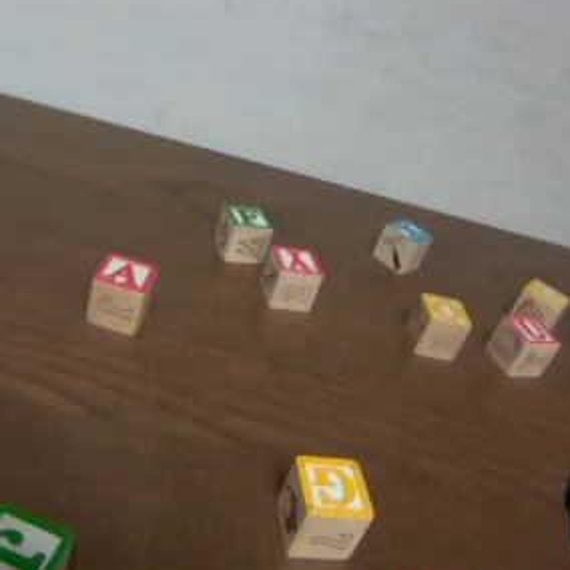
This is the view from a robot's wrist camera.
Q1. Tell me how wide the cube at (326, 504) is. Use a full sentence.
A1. Measured across, the cube at (326, 504) comes to 0.043 m.

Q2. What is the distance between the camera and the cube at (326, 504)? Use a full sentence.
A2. In camera coordinates, the cube at (326, 504) has a depth of 0.271 m.

